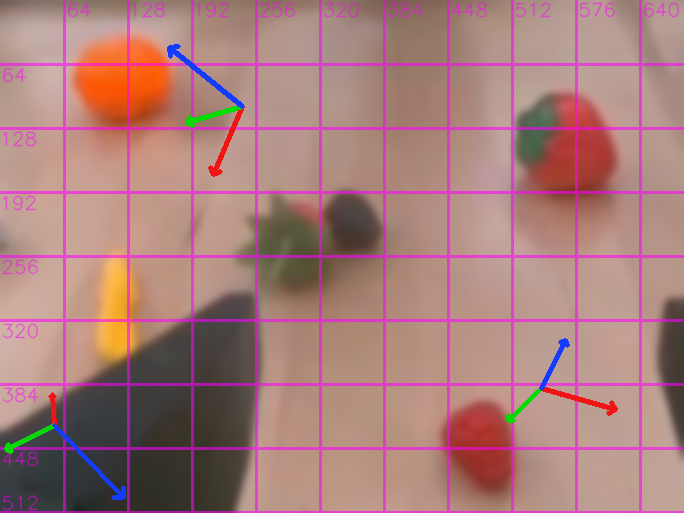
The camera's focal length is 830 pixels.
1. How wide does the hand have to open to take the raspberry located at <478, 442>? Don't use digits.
Two centimetres.
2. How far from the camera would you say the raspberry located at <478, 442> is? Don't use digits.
Twenty-seven centimetres.
